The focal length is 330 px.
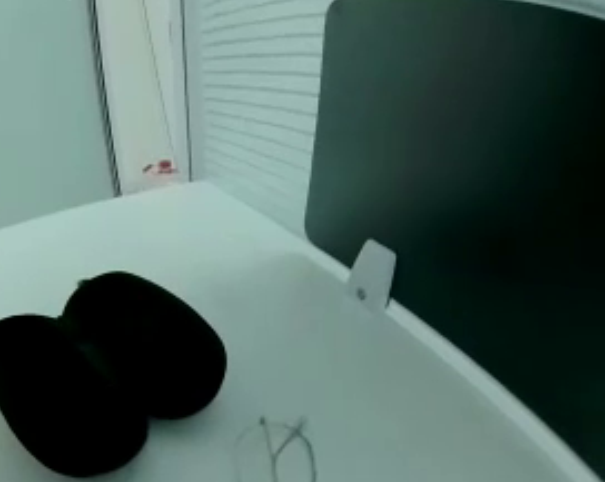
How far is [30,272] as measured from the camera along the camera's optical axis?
11.52 inches

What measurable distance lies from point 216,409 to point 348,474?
9.0 centimetres

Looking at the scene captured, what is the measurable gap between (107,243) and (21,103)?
1.13 meters

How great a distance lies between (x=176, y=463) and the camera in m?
0.15

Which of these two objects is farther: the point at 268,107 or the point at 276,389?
the point at 268,107

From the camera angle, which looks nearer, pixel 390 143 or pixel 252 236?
pixel 390 143

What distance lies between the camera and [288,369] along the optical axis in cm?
22.8

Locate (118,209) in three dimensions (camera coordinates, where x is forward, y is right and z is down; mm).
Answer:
(448, -259, -57)

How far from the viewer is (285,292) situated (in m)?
0.31

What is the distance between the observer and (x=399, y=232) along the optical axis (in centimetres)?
28.4

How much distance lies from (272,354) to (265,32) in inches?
15.13

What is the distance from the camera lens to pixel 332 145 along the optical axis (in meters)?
0.32

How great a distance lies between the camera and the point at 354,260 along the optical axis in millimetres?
326

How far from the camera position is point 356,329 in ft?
0.92

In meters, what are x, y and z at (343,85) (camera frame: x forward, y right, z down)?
(0.294, 0.037, -0.131)

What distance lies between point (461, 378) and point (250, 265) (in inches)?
8.72

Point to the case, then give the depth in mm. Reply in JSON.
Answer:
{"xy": [98, 372], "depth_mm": 178}

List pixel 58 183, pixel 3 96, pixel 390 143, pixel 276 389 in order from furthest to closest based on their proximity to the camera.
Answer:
pixel 58 183 → pixel 3 96 → pixel 390 143 → pixel 276 389
